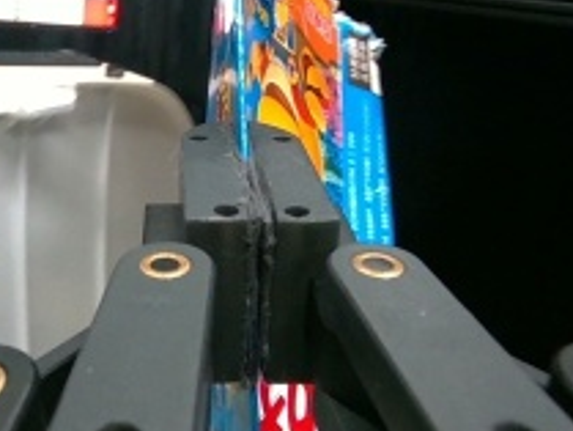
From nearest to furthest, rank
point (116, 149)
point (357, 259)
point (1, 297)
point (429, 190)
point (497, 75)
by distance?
1. point (357, 259)
2. point (1, 297)
3. point (116, 149)
4. point (497, 75)
5. point (429, 190)

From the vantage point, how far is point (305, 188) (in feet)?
0.31

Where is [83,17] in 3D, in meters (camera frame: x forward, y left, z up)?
(1.949, 0.699, 0.683)

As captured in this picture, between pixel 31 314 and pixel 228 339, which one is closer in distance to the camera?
pixel 228 339

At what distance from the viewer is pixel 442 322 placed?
0.07 meters

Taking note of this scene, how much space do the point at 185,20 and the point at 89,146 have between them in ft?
7.50

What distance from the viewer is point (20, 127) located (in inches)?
5.14

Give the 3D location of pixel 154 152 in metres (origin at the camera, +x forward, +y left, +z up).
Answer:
(0.179, 0.041, 0.019)

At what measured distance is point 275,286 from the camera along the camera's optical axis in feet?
0.29

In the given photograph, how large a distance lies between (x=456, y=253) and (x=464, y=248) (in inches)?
0.90

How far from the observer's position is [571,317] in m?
1.09

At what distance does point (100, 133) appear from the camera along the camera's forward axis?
157mm

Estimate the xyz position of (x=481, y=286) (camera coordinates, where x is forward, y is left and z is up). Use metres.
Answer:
(1.221, -0.367, -0.135)

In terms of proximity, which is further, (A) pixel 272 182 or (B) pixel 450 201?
(B) pixel 450 201

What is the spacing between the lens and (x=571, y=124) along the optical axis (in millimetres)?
1060

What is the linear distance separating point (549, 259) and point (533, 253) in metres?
0.03

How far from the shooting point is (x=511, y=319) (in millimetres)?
1177

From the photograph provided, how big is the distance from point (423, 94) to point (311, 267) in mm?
1229

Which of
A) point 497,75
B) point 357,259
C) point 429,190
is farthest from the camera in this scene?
point 429,190

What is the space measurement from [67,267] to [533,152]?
1.07 m

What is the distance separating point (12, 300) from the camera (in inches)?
5.68

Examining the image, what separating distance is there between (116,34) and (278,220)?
2.20 meters

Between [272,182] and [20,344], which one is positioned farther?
[20,344]
